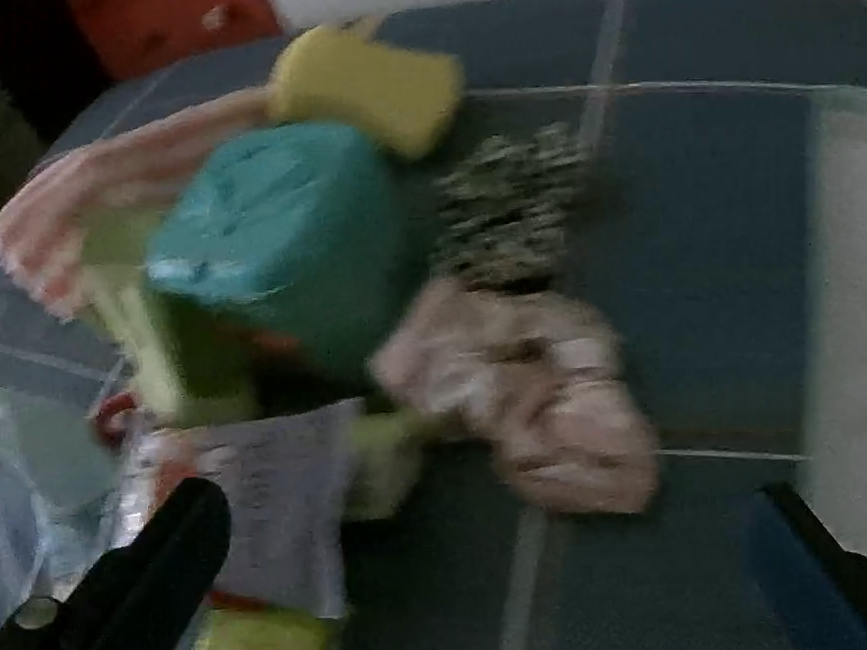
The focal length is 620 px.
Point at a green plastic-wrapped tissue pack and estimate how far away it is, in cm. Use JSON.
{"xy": [288, 236], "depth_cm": 18.6}
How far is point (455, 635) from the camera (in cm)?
17.5
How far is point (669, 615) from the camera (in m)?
0.163
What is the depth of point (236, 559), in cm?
14.7
